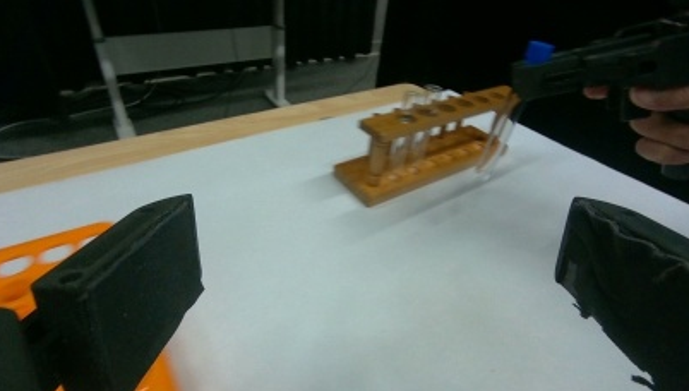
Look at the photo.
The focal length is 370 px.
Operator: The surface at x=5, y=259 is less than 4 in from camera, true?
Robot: no
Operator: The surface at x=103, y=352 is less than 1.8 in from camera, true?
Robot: no
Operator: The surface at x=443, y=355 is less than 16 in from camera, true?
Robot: yes
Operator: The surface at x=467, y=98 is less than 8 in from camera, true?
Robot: no
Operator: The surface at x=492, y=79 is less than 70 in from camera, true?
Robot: yes
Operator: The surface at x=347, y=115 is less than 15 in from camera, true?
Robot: no
